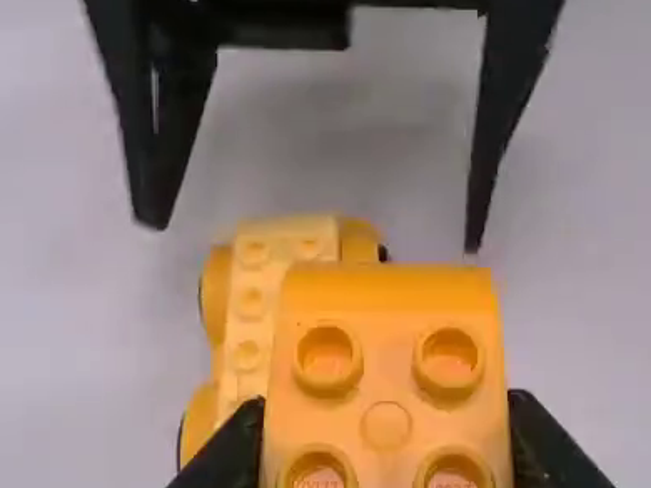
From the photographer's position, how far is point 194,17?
207 mm

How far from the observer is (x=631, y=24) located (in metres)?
0.28

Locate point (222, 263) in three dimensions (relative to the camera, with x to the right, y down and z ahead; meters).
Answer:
(-0.031, 0.006, 0.206)

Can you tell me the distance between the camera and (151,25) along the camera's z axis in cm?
18.3

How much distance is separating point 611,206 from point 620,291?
0.114 feet

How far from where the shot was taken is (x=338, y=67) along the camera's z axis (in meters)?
0.29

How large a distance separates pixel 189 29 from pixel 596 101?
0.536ft

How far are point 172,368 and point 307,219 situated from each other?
71mm

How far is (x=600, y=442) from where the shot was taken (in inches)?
7.51

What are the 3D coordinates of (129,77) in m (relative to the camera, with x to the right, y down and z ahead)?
(-0.053, -0.045, 0.179)

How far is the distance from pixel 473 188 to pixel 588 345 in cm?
7.3

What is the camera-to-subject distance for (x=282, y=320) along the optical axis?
0.10 metres

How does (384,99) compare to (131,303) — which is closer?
(131,303)

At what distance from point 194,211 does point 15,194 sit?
79 mm

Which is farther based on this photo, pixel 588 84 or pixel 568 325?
pixel 588 84

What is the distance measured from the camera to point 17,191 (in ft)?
0.92

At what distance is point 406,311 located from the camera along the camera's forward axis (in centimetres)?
9.6

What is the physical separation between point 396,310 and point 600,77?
0.697 feet

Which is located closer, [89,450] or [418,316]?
[418,316]

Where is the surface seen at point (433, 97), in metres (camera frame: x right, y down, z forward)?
(0.046, -0.062, 0.271)

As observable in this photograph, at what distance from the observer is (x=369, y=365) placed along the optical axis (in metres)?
0.09

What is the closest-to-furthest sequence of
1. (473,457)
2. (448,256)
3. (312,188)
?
(473,457), (448,256), (312,188)

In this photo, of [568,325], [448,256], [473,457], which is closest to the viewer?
[473,457]
